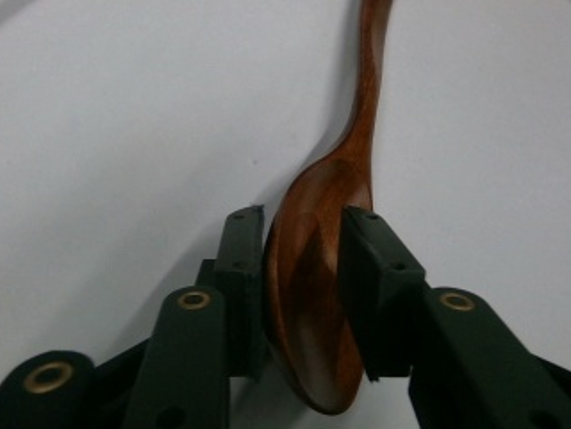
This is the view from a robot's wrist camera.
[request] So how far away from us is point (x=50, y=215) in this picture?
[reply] about 113 millimetres
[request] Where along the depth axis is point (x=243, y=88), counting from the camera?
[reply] about 140 millimetres
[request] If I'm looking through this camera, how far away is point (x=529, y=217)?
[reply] about 134 millimetres
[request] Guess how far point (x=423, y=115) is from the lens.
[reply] about 146 millimetres
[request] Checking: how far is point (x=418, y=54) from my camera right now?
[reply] about 158 millimetres
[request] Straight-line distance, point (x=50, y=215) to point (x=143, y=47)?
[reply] about 71 millimetres
